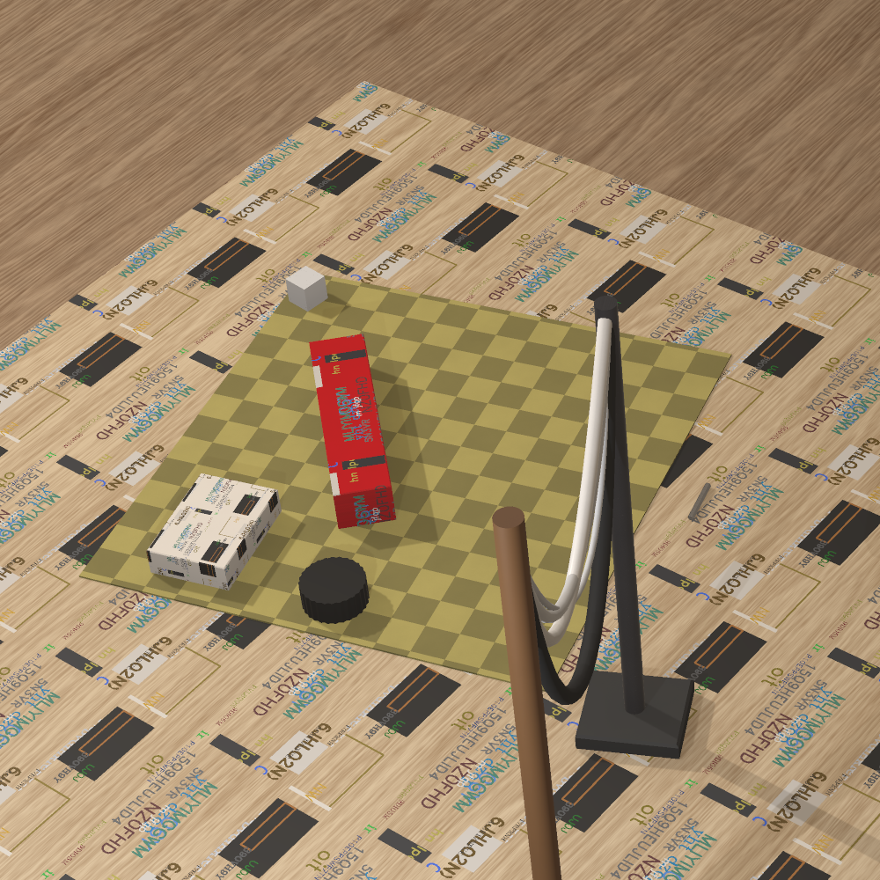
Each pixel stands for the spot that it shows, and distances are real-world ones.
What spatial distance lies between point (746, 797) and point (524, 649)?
424mm

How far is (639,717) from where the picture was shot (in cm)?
199.1

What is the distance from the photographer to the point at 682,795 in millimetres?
1951

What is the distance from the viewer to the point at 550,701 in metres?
2.031

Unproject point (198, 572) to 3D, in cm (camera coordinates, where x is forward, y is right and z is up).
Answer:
(215.1, -18.5, -10.2)

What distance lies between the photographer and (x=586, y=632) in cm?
180.4

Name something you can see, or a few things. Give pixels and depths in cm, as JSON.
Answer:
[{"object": "cap", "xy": [333, 590], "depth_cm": 211.0}, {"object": "box", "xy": [352, 432], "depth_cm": 222.4}]

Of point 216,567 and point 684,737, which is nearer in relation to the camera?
point 684,737

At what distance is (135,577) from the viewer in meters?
2.172

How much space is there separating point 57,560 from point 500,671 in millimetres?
380

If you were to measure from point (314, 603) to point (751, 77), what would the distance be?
73.53 inches

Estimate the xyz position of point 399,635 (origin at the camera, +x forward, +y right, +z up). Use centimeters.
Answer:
(209.6, -3.1, -14.7)

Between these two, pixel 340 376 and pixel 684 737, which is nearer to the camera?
pixel 684 737

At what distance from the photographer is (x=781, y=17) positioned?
389.6 cm

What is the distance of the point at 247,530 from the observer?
7.105 ft

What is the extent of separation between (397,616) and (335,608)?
47 millimetres

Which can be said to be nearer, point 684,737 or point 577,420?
point 684,737

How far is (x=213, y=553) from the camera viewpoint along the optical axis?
2.149 meters
